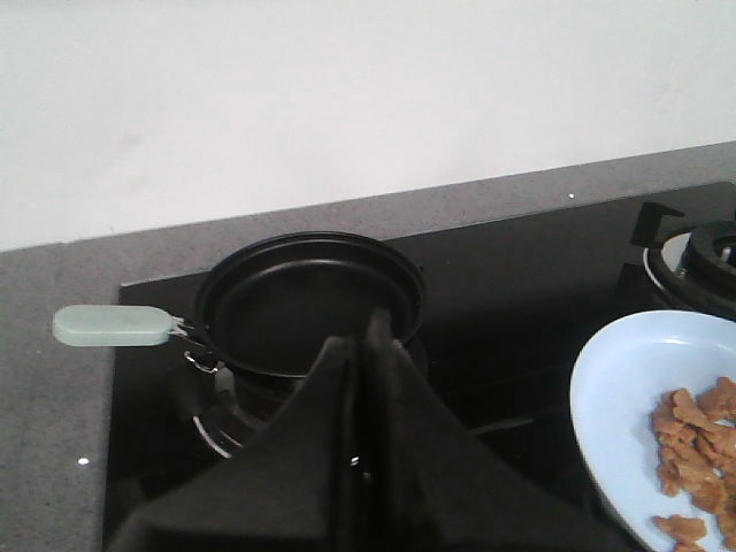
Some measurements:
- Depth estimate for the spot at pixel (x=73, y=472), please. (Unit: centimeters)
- ~38.4cm.
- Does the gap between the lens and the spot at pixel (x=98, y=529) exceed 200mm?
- Yes.
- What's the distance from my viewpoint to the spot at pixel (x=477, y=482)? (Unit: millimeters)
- ~67mm.
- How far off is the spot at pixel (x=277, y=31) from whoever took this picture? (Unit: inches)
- ~22.1in.
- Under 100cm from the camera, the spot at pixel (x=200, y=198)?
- Yes.
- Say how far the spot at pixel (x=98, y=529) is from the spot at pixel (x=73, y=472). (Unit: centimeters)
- ~5.2cm.
